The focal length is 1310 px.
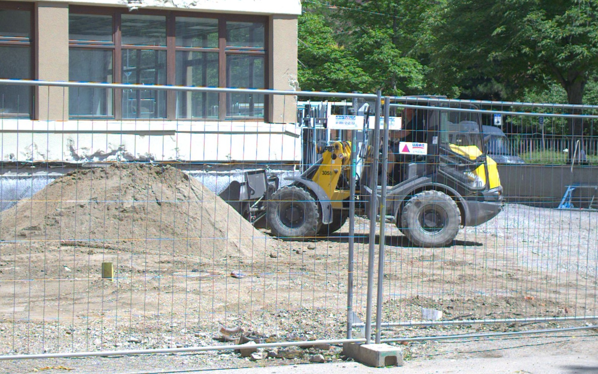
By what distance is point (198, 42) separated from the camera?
120 feet

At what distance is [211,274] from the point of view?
15.7m

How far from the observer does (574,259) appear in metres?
19.7

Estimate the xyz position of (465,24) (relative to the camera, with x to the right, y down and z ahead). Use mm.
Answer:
(5269, -5105, 41351)

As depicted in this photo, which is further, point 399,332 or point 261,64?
point 261,64

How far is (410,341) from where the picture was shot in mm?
10890

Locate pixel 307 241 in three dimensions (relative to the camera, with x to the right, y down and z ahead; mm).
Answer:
(140, 888, 21489)

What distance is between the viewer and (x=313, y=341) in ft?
36.0

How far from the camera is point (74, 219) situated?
19237 mm

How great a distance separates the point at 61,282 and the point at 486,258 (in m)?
7.63

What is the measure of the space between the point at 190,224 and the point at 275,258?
1335 millimetres

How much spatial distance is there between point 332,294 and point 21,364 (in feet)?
18.7

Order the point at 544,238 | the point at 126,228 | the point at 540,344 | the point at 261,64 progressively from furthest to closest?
the point at 261,64
the point at 544,238
the point at 126,228
the point at 540,344

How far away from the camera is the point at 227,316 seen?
12674 mm

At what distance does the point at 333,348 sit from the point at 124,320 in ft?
9.60

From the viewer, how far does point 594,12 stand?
38.8 metres

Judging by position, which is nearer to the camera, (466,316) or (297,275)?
(466,316)

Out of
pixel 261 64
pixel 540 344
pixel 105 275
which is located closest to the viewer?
pixel 540 344

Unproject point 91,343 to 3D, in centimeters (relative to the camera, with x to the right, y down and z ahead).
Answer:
(-167, 125, 1049)

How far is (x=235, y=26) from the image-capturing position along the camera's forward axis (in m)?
30.9

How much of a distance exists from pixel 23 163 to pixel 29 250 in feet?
34.2

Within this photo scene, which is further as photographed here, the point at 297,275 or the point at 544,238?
the point at 544,238

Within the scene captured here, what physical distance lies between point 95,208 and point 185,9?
11.6m
